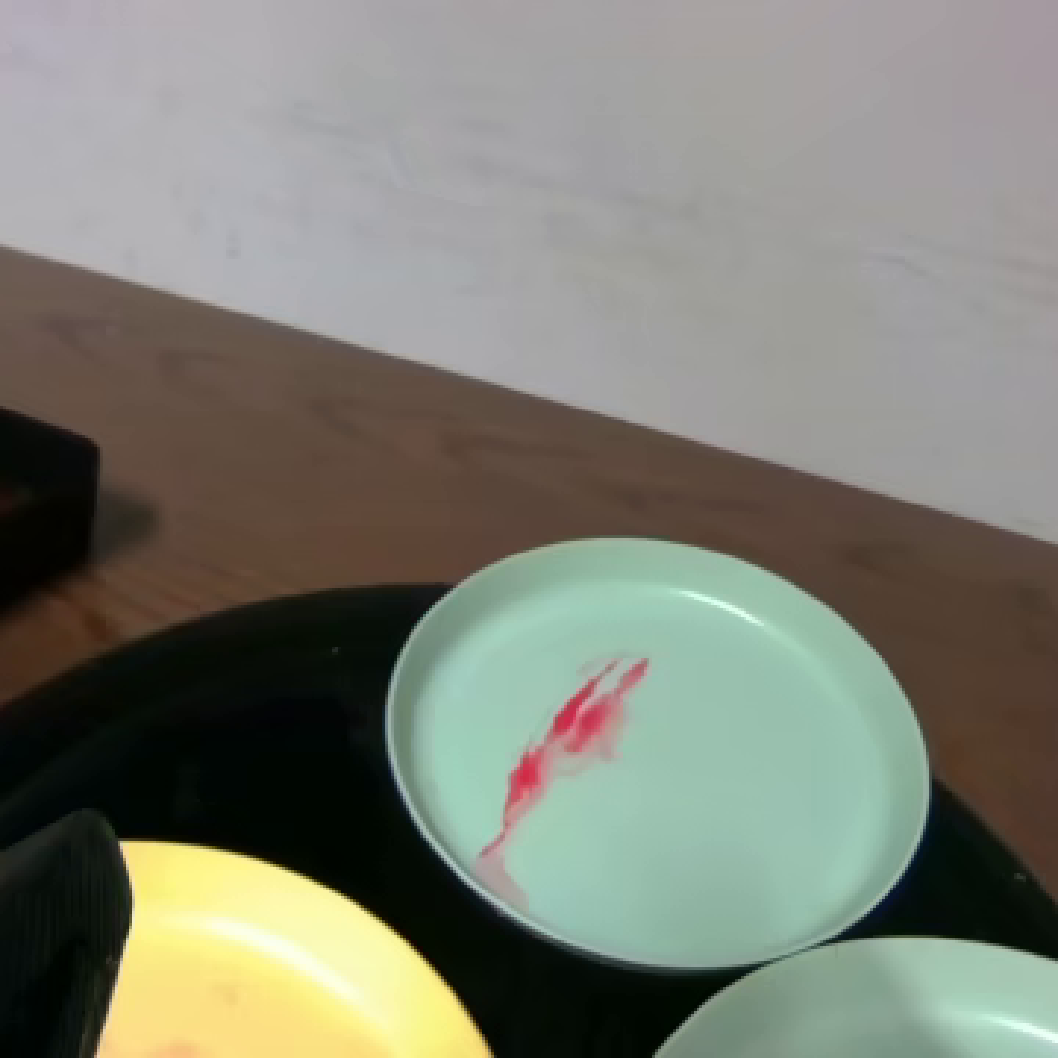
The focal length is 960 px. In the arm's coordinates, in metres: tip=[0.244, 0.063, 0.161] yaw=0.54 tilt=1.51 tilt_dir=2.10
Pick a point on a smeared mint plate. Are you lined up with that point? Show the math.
Smeared mint plate: at (662, 747)
Going straight down, the gripper lands: below the image
Gap right in the image ~ 0.057 m
Gap up in the image ~ 0.198 m
Image right, in the arm's axes = (cos(yaw), sin(yaw)) = (cos(0.54), sin(0.54)) = (0.858, 0.514)
Image up, in the arm's axes = (-sin(yaw), cos(yaw)) = (-0.514, 0.858)
Move = gap right * image right + gap up * image up = 0.057 * (0.858, 0.514) + 0.198 * (-0.514, 0.858) = (-0.053, 0.199) m
Goal = tip + move = (0.244, 0.063) + (-0.053, 0.199) = (0.191, 0.262) m
Length of the move = sqrt((-0.053)**2 + 0.199**2) = 0.206 m
Lined up (within 0.02 m)? 0.206 >= 0.02, so no
